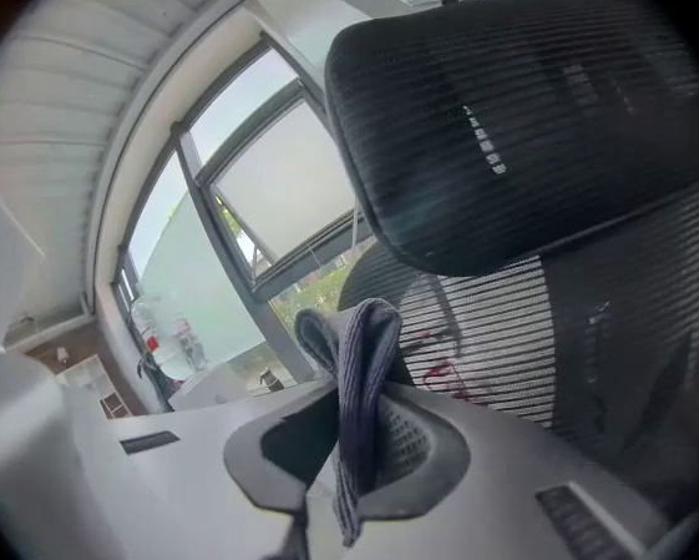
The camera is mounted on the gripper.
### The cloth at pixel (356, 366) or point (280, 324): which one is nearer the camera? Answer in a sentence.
In the comparison between the cloth at pixel (356, 366) and point (280, 324), the closer to the camera is the cloth at pixel (356, 366).

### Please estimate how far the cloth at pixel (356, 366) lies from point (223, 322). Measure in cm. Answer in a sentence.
A straight line from the cloth at pixel (356, 366) to point (223, 322) would be 155.5 centimeters long.

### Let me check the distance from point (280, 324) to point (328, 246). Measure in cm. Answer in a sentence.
Taking depth into account, point (280, 324) and point (328, 246) are 59.5 centimeters apart.

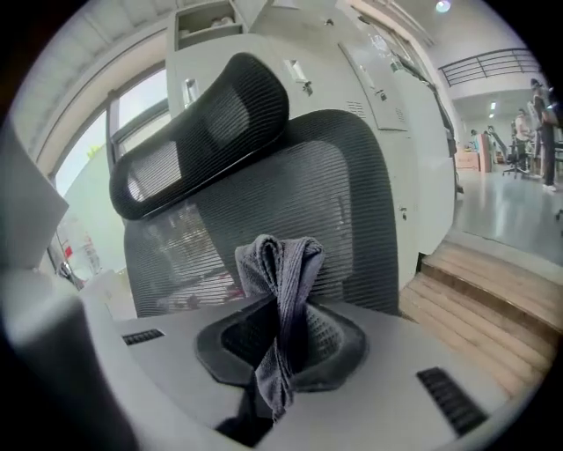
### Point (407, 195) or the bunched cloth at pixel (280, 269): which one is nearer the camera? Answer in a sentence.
In the comparison between point (407, 195) and the bunched cloth at pixel (280, 269), the closer to the camera is the bunched cloth at pixel (280, 269).

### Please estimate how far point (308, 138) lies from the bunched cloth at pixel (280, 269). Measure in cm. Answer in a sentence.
A straight line from point (308, 138) to the bunched cloth at pixel (280, 269) would be 16.9 centimeters long.

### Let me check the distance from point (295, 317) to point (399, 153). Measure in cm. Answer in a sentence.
Taking depth into account, point (295, 317) and point (399, 153) are 67.2 centimeters apart.

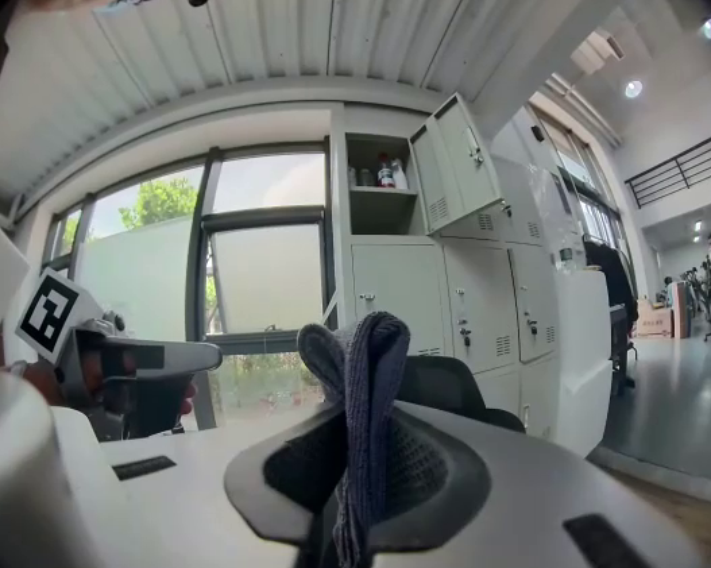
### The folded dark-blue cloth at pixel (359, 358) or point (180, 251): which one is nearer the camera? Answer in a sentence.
In the comparison between the folded dark-blue cloth at pixel (359, 358) and point (180, 251), the closer to the camera is the folded dark-blue cloth at pixel (359, 358).

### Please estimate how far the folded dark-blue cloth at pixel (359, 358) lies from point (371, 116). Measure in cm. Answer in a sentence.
A straight line from the folded dark-blue cloth at pixel (359, 358) to point (371, 116) would be 181.7 centimeters long.

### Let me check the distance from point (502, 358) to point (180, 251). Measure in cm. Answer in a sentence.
Taking depth into account, point (502, 358) and point (180, 251) are 200.7 centimeters apart.

